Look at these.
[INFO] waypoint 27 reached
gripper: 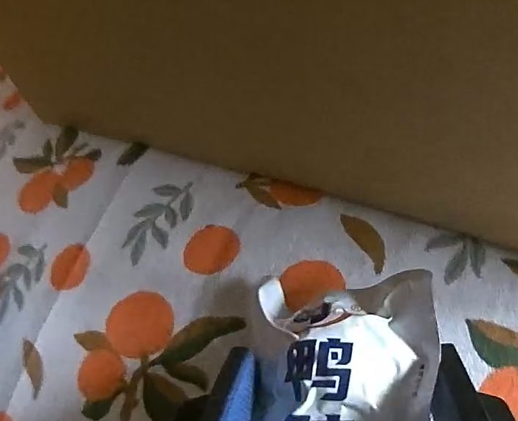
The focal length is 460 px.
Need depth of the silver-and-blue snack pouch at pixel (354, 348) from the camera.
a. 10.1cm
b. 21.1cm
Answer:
a
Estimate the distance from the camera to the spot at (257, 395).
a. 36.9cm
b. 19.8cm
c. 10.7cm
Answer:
c
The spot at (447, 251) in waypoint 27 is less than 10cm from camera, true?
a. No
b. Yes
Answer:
a
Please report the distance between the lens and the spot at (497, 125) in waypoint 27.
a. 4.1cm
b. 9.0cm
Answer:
b
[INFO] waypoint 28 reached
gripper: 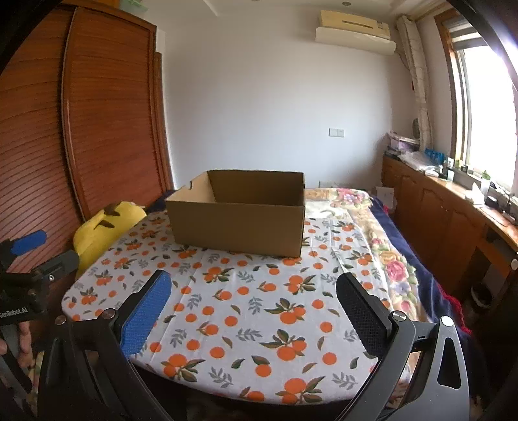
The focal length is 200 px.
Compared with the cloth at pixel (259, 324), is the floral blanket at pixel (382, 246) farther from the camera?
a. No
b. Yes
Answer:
b
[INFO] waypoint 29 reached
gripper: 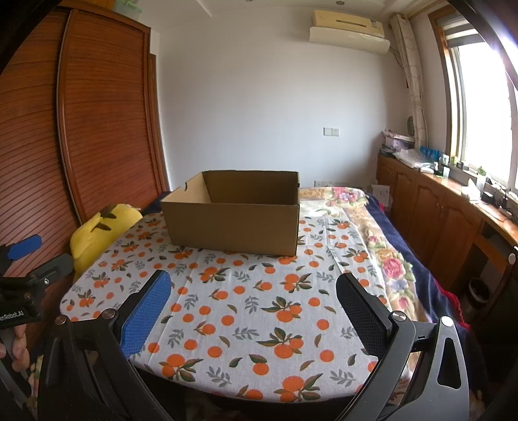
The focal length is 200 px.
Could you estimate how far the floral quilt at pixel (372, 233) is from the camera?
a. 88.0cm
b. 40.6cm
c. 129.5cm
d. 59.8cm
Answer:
a
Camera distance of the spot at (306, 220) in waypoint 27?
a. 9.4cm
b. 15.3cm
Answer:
b
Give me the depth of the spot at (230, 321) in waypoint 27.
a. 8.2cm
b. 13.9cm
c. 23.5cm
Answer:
b
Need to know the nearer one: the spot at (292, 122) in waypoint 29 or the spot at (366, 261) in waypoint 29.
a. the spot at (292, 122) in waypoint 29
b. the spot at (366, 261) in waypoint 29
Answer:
b
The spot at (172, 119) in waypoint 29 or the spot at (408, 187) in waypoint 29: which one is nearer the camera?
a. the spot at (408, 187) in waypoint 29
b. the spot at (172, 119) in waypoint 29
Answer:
a
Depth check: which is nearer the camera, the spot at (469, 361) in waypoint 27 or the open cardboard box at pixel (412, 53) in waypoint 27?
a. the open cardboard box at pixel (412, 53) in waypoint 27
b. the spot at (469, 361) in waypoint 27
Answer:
a
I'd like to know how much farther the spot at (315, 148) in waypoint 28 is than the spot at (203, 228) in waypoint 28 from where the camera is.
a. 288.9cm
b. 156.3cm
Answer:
b
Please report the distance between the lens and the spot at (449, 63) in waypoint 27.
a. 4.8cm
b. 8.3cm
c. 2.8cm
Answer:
b
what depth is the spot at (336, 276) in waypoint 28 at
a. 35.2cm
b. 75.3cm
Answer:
a
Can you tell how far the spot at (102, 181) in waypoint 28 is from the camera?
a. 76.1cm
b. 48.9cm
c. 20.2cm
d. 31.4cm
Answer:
a
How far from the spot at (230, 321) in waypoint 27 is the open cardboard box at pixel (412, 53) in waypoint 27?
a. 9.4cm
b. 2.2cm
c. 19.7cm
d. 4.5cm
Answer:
a
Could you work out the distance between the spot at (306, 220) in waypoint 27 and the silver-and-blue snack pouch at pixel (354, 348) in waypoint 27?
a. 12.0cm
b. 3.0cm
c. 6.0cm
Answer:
c
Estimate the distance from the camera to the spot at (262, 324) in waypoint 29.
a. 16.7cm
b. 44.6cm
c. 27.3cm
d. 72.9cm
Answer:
c
